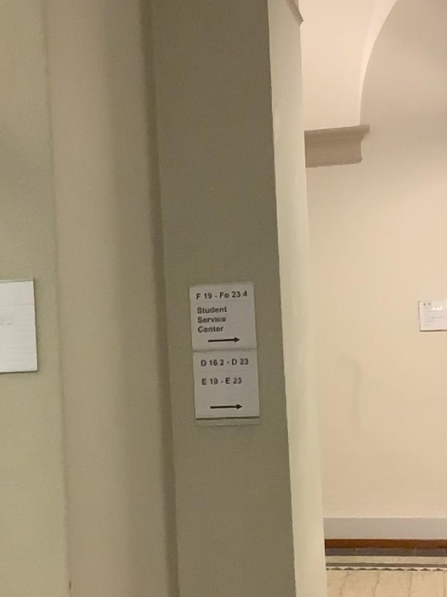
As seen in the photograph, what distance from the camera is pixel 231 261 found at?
3.23 meters

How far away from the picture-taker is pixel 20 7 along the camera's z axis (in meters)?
2.35

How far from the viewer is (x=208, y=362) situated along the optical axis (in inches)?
126

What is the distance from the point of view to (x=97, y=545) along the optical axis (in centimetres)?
251

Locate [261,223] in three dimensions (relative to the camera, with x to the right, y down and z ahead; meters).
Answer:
(0.12, -0.24, 3.24)

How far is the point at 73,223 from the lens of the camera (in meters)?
2.48

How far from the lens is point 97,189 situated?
2.64 meters

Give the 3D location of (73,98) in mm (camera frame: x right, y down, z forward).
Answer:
(-369, -492, 2525)

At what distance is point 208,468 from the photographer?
3.22m

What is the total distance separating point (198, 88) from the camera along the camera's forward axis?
10.7ft

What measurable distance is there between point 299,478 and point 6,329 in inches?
51.6

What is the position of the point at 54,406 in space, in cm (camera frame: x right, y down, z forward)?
(-39, 25, 237)

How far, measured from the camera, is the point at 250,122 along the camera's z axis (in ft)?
10.6
